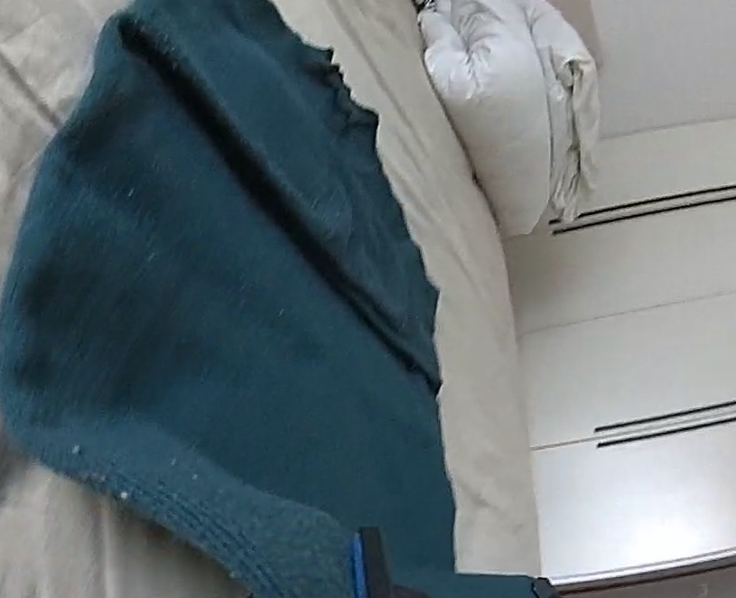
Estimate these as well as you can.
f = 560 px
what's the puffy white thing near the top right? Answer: it looks like a bunched-up white duvet or comforter.
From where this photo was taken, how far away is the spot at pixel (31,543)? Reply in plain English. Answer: About 0.144 m.
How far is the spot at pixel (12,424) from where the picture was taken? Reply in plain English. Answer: That's 0.147 m.
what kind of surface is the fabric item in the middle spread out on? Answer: it's lying on a soft, cream-beige cloth surface that looks like a bed.
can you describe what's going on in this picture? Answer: a dark teal knitted piece of clothing is laid out on a beige cloth surface, with a fold running across it and part of a black and blue gripper showing at the bottom edge. at the upper right there's a puffy white bundle of bedding. on the right side there are white panels with long dark handles or slots.
